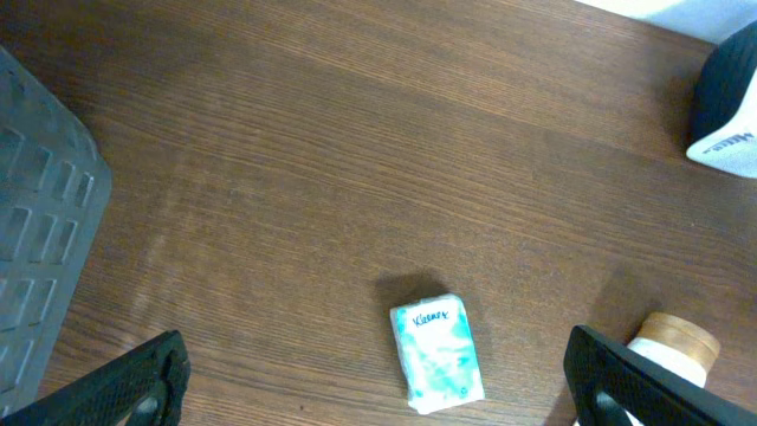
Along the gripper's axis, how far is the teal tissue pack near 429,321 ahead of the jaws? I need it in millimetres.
146 mm.
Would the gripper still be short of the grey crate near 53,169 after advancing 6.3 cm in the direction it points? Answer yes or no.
Yes.
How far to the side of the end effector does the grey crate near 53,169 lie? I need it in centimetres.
Left by 18.3 cm.
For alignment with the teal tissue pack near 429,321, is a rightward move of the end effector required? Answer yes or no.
Yes.
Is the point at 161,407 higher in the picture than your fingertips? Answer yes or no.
No.
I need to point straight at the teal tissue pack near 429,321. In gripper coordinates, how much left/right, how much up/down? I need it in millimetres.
Right by 36 mm; down by 121 mm.
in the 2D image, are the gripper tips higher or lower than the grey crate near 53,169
Lower.
